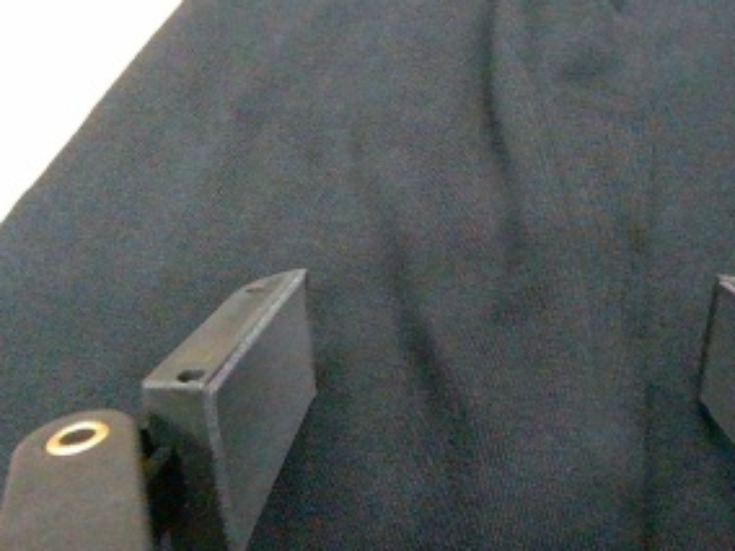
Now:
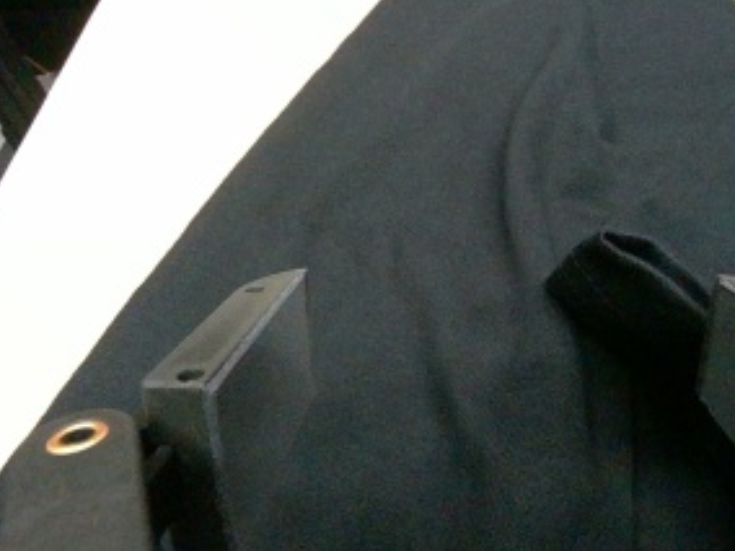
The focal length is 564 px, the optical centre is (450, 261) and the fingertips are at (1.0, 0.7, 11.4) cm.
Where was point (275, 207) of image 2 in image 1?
[202, 91]
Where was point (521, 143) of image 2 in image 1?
[512, 9]
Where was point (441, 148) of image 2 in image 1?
[411, 17]
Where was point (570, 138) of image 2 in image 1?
[572, 3]
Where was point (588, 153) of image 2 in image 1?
[594, 24]
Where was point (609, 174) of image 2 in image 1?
[617, 52]
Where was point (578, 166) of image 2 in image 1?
[581, 41]
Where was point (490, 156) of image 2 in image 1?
[473, 27]
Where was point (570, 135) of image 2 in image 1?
[573, 0]
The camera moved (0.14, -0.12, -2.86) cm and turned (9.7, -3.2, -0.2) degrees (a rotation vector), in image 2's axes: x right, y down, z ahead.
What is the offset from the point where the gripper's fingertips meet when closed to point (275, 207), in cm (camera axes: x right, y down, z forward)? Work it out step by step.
In image 1: (202, 91)
Lens distortion: small
With the camera's turn undone = (202, 91) rotated by (-9.7, 3.2, 0.2) degrees = (247, 193)
Parallax in x = 247 - 275 = -28 px
Pixels from centre = 247 - 450 = -203 px
Depth = (focal length × move right - pixels from centre × move ahead) / parallax = (564 × 0.14 - (-203) × (-2.86)) / (-28) = (78.96 - 580.58) / (-28) = -501.62 / (-28) = 17.9 cm
Right of the camera = (x - centre x) × depth / focal length = (275 - 450) × 17.9 / 564 = -5.6 cm
Down from the camera = (y - centre y) × depth / focal length = (207 - 261) × 17.9 / 564 = -1.7 cm
From the fingertips = (right, down, depth) - fingertips = (-5.6, -1.7, 17.9) - (1.0, 0.7, 11.4) = (-6.6, -2.4, 6.5) cm
If I closed now, would that point be between the fingertips? no
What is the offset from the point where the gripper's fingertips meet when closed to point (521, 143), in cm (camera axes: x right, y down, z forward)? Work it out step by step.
In image 1: (512, 9)
Lens distortion: small
With the camera's turn undone = (512, 9) rotated by (-9.7, 3.2, 0.2) degrees = (540, 115)
Parallax in y = 115 - 143 = -28 px
Pixels from centre = 115 - 261 = -146 px
Depth = (focal length × move down - pixels from centre × move ahead) / parallax = (564 × (-0.12) - (-146) × (-2.86)) / (-28) = (-67.68 - 417.56) / (-28) = -485.24 / (-28) = 17.3 cm
Right of the camera = (x - centre x) × depth / focal length = (521 - 450) × 17.3 / 564 = 2.2 cm
Down from the camera = (y - centre y) × depth / focal length = (143 - 261) × 17.3 / 564 = -3.6 cm
From the fingertips = (right, down, depth) - fingertips = (2.2, -3.6, 17.3) - (1.0, 0.7, 11.4) = (1.2, -4.3, 5.9) cm
If I closed now, would that point be between the fingertips? no
